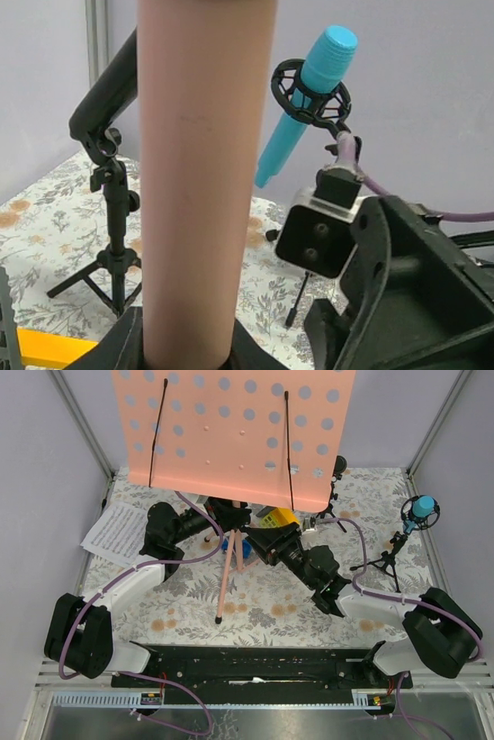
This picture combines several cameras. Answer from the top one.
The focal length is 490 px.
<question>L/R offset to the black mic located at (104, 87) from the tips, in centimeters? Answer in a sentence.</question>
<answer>The lateral offset of the black mic located at (104, 87) from the gripper fingertips is 6.9 cm left.</answer>
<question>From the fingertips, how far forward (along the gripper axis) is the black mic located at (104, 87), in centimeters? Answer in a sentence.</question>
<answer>The black mic located at (104, 87) lies ahead of the gripper tips, along the gripper axis, by 27.8 cm.</answer>
